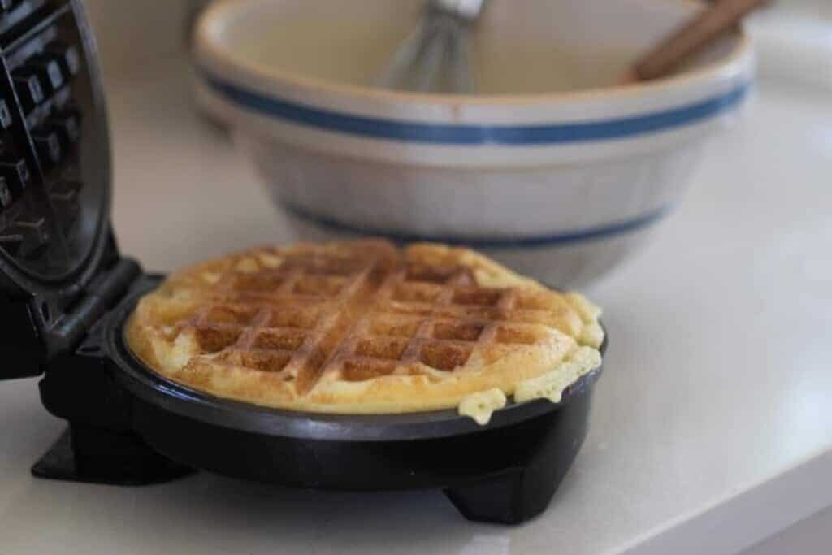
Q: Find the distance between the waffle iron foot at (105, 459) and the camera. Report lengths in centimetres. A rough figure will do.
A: 71
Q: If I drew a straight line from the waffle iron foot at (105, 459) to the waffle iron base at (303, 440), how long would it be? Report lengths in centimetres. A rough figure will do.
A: 10
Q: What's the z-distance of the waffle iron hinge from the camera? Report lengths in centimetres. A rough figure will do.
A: 73
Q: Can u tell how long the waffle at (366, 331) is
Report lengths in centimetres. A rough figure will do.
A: 18
